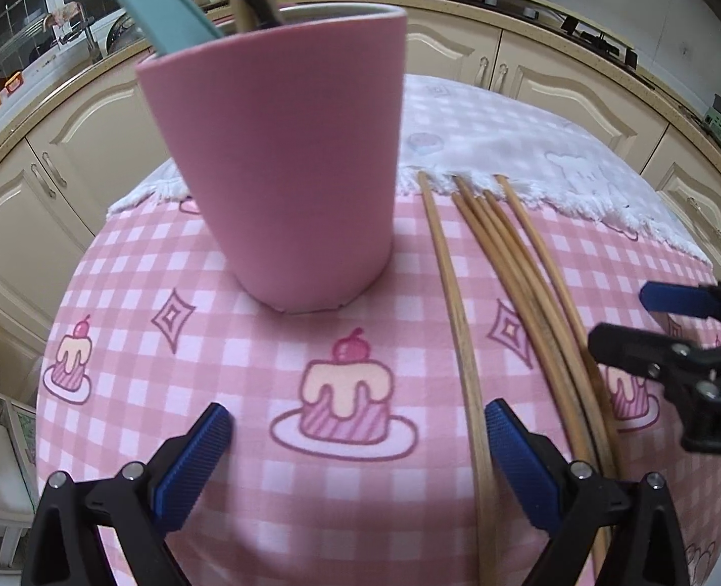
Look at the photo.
Comparing how far point <352, 271> and point <291, 458> are from the camera, the farther is point <352, 271>.
As for point <284, 475> and point <463, 192>, the farther away is point <463, 192>.
The distance between the lens and point <267, 258> is 0.104 metres.
The scene depth at point <612, 255> is 0.156 metres.
The scene depth at point <481, 235> is 0.153 metres.
The straight-line distance between point <352, 271> and point <481, 235> is 0.077 metres.
